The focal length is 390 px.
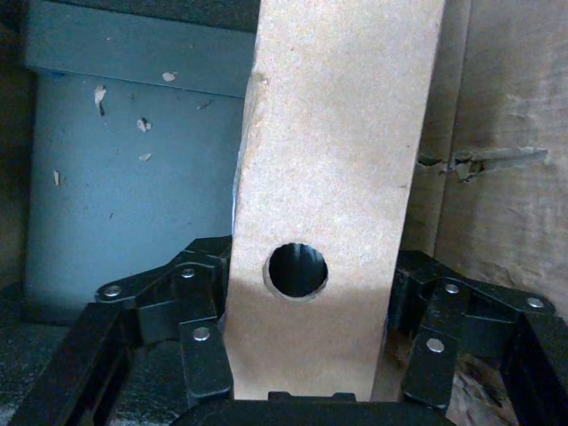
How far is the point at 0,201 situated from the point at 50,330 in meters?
0.102

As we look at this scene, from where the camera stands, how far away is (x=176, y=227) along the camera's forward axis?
0.273 meters

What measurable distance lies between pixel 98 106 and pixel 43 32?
0.169 ft

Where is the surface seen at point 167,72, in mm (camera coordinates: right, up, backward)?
(-73, 88, -240)

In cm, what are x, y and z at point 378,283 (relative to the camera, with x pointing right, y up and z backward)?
(2.9, -2.2, -12.2)

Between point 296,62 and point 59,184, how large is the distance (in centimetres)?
22.1

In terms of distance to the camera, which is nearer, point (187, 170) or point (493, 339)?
point (493, 339)

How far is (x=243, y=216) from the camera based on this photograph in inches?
4.76

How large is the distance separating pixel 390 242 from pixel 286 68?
62 millimetres

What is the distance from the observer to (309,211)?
12.0 centimetres

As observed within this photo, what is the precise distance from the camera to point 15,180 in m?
0.285

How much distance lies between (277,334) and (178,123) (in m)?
0.183

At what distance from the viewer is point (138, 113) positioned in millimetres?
258

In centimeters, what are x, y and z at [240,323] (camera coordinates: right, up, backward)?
(-1.4, -3.6, -12.4)

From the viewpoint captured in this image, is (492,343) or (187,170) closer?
(492,343)

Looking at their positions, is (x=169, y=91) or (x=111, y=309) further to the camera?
(x=169, y=91)

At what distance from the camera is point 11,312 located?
26.9 cm

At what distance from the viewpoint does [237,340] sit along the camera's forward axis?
0.125 meters

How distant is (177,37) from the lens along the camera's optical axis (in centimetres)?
23.7

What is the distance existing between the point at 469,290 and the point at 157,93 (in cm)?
22.4

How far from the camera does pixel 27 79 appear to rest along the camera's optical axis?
0.278 metres
